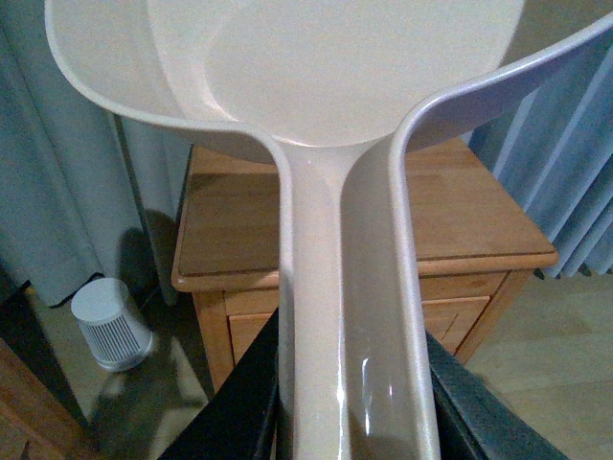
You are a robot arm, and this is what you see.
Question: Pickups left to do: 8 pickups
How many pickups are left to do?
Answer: 8 pickups

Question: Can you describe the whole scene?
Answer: A large, pale, glossy object with a narrow handle and a wide flared end fills the foreground. Behind it is a brown wooden cabinet on a plain floor, with a small white ribbed container to the left. Bluish curtains hang on both sides in the background.

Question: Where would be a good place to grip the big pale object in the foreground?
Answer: By its narrow handle

Question: Is the small white ribbed bin at column 113, row 324 farther from the camera than the pale pink dustpan at column 316, row 67, or is it the other way around? Tell me briefly.
Answer: The small white ribbed bin.

Question: Which is farther from the spot the photo was taken from, the wooden nightstand at column 239, row 219 or the surface at column 58, row 205? Answer in a sentence.
Answer: I'd go with the surface at column 58, row 205.

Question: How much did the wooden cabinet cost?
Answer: The photo doesn't show what the cabinet cost, so I can't tell.

